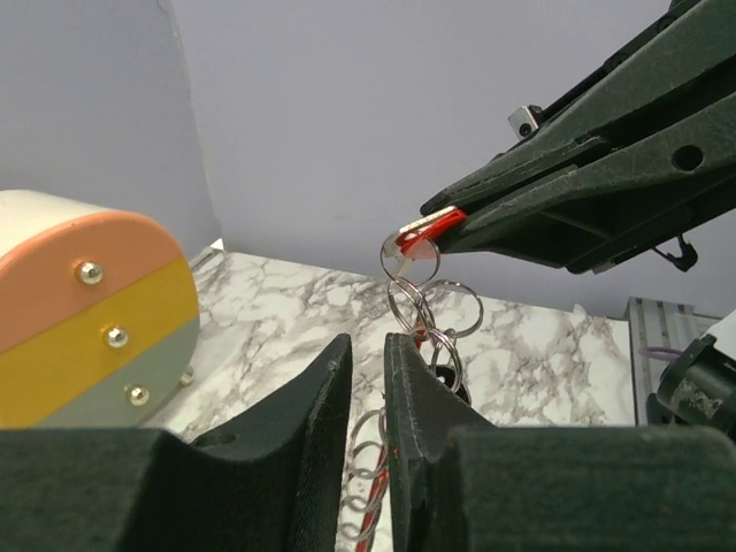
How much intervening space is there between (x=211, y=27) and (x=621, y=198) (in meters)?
0.777

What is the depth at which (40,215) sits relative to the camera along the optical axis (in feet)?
1.550

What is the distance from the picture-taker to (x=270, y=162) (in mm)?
868

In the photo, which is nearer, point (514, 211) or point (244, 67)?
point (514, 211)

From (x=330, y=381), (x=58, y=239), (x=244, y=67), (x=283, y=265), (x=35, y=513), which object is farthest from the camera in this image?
(x=283, y=265)

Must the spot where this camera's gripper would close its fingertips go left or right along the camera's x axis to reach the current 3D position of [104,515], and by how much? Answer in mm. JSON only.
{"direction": "left", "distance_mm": 16}

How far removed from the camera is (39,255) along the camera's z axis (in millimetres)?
435

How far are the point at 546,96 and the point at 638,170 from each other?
0.568 m

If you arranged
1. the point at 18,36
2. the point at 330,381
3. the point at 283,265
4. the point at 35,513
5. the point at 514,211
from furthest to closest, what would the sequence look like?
the point at 283,265, the point at 18,36, the point at 514,211, the point at 330,381, the point at 35,513

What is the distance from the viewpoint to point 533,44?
2.063 feet

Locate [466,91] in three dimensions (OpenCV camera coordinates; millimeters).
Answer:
(137, -256, 688)

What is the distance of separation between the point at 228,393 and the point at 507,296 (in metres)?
0.455

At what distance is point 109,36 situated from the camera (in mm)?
689

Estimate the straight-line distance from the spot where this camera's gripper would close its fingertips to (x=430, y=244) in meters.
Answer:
0.035

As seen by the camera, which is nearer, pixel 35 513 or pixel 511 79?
pixel 35 513

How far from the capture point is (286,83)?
0.783m

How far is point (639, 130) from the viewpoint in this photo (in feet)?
0.509

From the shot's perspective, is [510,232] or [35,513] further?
[510,232]

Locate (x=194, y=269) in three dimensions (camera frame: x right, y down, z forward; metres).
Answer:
(-0.302, -0.011, 0.888)

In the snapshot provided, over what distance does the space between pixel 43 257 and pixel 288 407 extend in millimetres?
439

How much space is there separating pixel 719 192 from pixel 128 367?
21.07 inches

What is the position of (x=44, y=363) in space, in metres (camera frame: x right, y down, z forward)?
(-0.290, 0.079, 0.456)

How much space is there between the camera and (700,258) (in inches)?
26.98

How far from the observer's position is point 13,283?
42.2cm

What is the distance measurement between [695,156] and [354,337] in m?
0.584

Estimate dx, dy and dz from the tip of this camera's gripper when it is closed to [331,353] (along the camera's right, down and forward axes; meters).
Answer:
(-0.009, -0.001, -0.026)

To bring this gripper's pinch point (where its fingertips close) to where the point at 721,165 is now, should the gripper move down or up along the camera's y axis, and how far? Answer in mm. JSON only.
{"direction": "up", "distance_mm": 54}
